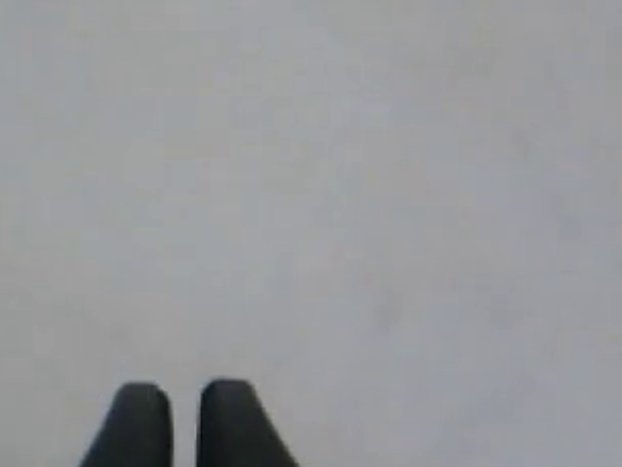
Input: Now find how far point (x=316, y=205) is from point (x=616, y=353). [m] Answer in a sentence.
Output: The distance of point (x=616, y=353) from point (x=316, y=205) is about 0.092 metres.
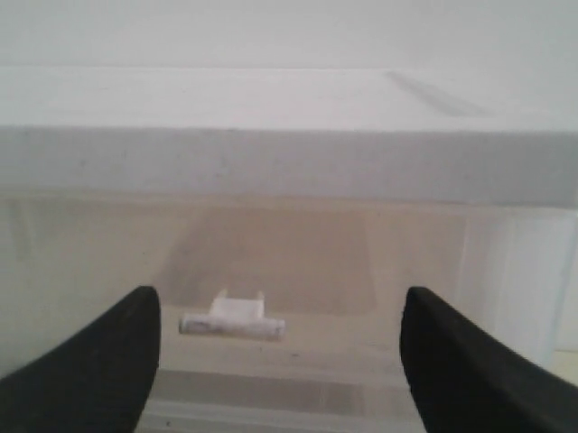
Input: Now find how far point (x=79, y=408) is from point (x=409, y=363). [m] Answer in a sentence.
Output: The distance of point (x=409, y=363) from point (x=79, y=408) is about 0.076 metres.
